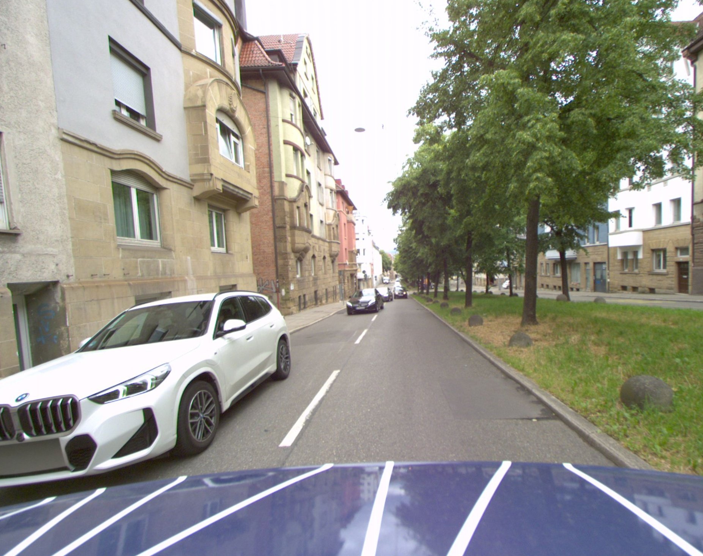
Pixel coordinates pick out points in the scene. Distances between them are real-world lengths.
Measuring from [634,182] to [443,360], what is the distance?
484 centimetres

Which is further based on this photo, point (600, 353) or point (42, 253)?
point (42, 253)

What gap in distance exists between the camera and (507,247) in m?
22.4

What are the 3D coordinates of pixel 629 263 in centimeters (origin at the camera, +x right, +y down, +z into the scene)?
(2270, -119, 2572)

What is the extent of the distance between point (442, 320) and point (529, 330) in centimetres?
570

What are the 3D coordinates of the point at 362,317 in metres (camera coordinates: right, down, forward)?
(0.73, 2.13, 18.45)

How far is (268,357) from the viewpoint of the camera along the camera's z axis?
559 cm

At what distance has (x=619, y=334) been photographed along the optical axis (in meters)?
6.99

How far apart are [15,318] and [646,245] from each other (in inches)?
1277

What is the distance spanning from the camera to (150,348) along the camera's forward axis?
540 cm

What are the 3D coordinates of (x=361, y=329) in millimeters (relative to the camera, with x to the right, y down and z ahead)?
(500, 2001, 13490)

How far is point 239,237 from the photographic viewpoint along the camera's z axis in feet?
50.1

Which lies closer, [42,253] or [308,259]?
[42,253]

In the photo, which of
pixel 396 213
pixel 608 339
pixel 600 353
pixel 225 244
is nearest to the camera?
pixel 600 353

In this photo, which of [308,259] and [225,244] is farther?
[308,259]

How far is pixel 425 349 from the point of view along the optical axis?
8651 millimetres

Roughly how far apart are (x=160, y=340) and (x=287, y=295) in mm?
15905

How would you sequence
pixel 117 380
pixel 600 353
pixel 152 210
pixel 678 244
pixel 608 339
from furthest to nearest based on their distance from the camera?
pixel 678 244
pixel 152 210
pixel 608 339
pixel 600 353
pixel 117 380

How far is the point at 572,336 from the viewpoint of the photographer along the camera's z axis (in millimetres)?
7606

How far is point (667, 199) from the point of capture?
21.2 m

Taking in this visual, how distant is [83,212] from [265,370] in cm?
580

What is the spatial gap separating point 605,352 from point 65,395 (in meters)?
7.73

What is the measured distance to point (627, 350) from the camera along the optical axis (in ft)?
19.4
